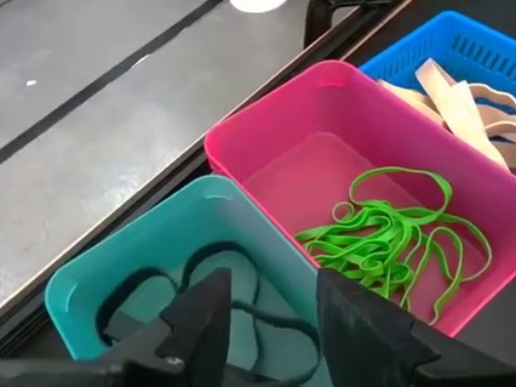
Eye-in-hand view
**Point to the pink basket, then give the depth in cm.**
332,100, 30.5 centimeters

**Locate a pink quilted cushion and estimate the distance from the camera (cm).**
I don't see a pink quilted cushion.

